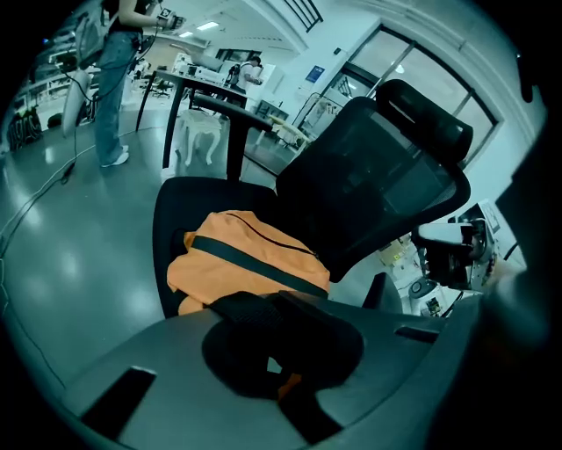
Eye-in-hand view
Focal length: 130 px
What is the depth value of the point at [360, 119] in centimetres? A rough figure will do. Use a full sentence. Relative to the camera, the point at [360, 119] sits at a depth of 35 cm.
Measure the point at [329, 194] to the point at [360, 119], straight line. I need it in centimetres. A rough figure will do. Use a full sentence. distance from the point at [329, 194] to the point at [360, 119] is roughly 31 cm
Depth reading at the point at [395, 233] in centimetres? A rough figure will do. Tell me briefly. The point at [395, 233] sits 29 cm from the camera.
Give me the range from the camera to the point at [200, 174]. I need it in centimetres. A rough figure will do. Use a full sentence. Relative to the camera, the point at [200, 174] sits at a depth of 103 cm.
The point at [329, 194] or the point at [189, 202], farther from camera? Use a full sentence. Of the point at [329, 194] and the point at [189, 202], the one sitting further away is the point at [329, 194].
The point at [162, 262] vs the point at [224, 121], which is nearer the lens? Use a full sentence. For the point at [162, 262] versus the point at [224, 121], closer to the camera is the point at [162, 262].
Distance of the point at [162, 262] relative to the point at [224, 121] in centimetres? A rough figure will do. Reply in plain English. Straight-line distance, the point at [224, 121] to the point at [162, 262]: 317 cm.
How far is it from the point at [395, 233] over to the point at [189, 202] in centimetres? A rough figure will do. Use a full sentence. Measured point to point, the point at [395, 233] and the point at [189, 202] are 57 cm apart.
